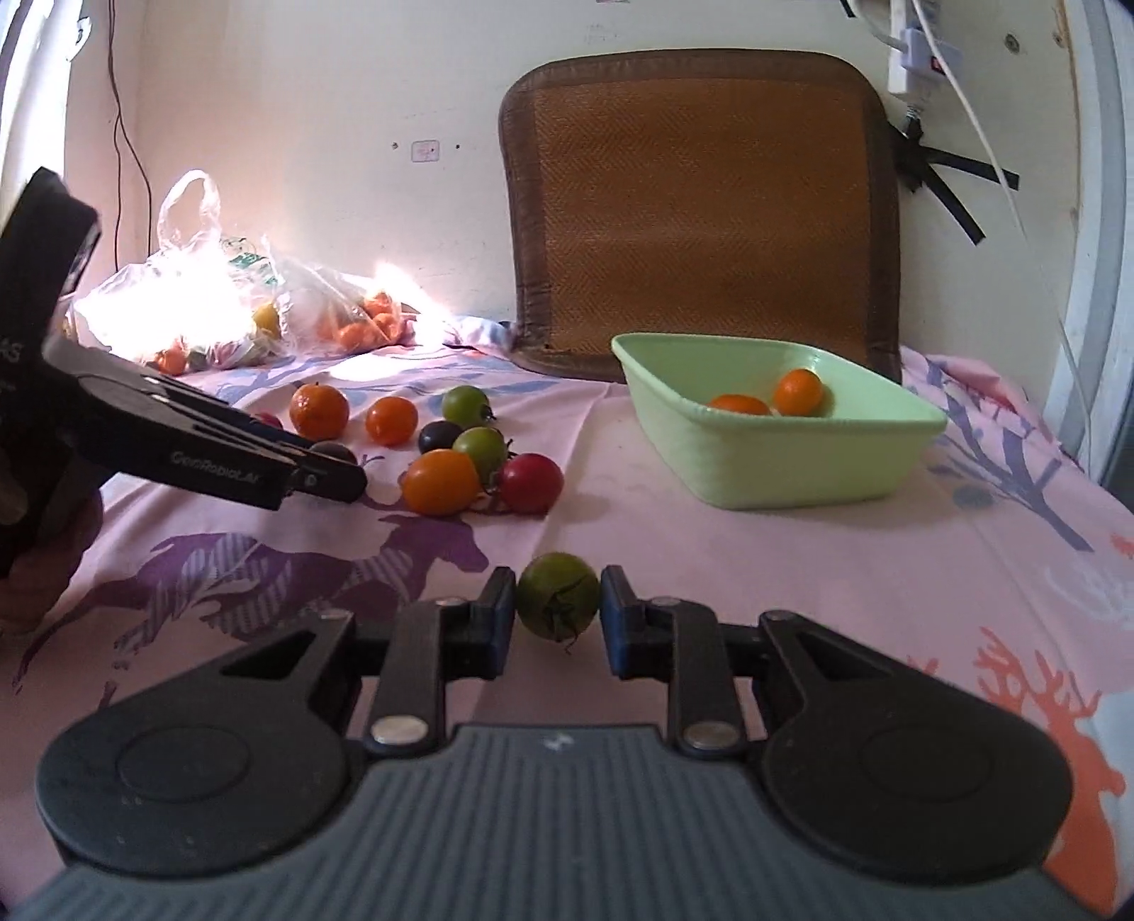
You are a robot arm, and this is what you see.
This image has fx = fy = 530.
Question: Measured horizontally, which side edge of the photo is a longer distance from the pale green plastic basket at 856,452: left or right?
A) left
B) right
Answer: A

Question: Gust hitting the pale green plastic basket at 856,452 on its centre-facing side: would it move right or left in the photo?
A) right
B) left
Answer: A

